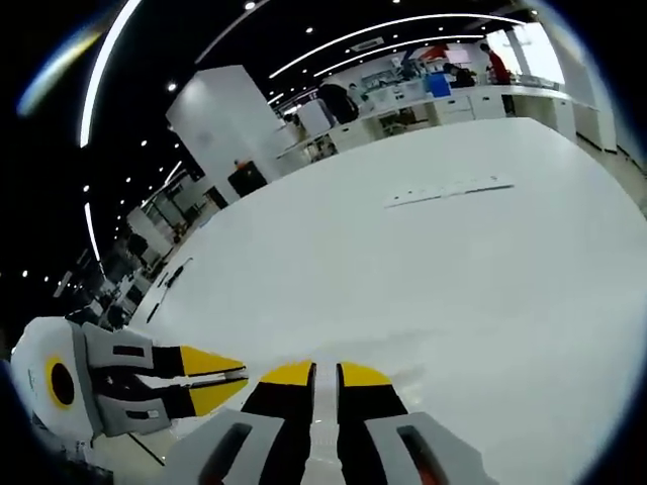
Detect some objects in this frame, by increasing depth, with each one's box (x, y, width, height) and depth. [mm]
white cabinet: [434, 96, 41, 28], 1376 mm
white cabinet: [329, 121, 46, 32], 1946 mm

